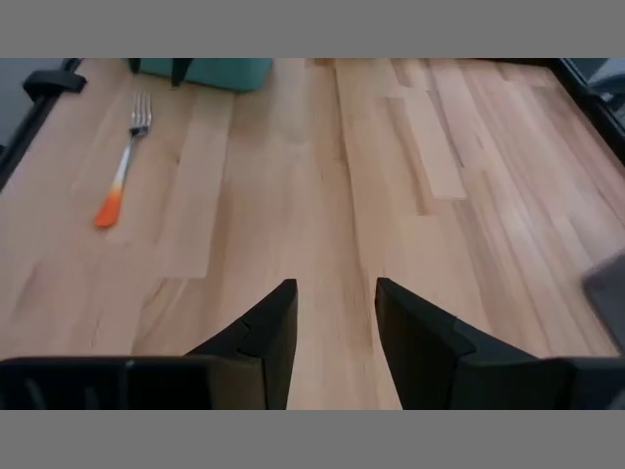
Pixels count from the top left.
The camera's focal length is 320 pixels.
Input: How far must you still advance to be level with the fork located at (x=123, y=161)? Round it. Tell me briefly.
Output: About 0.23 m.
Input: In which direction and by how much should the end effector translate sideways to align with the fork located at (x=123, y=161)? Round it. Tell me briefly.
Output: Should be 0.20 m left.
